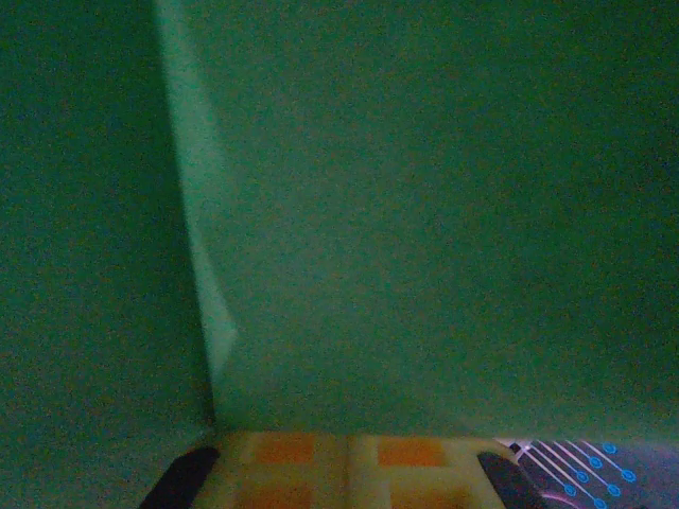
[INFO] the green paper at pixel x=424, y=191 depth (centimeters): 5.9
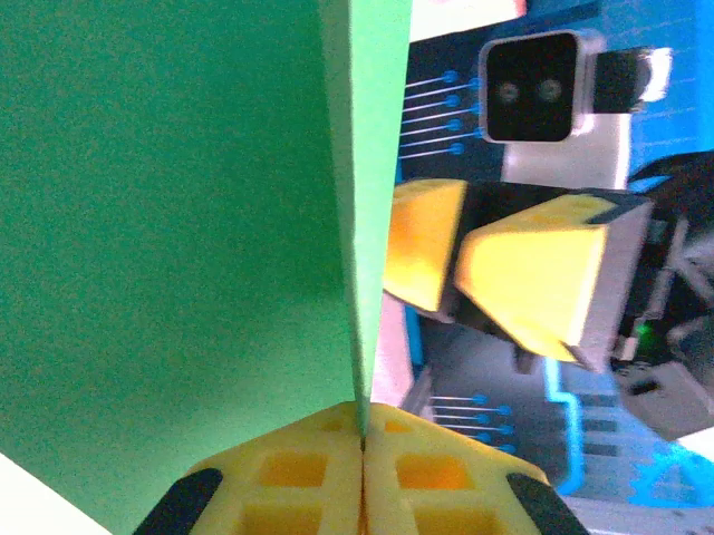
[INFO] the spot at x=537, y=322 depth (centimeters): 11.7
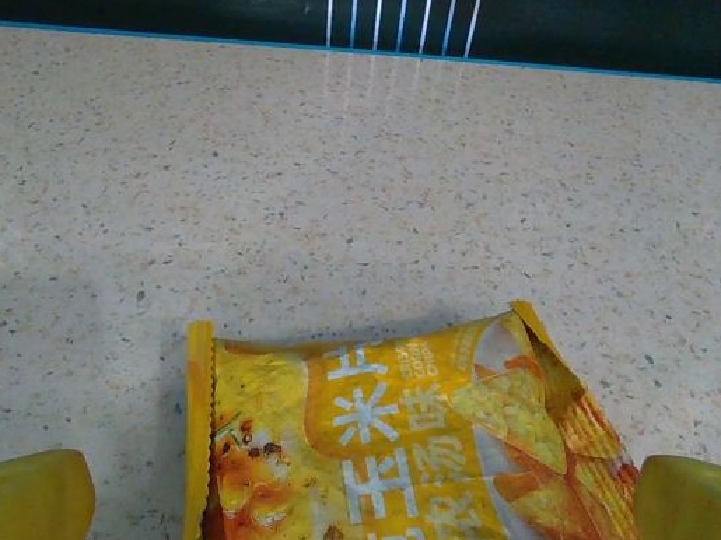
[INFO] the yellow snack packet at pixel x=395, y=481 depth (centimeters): 12.6
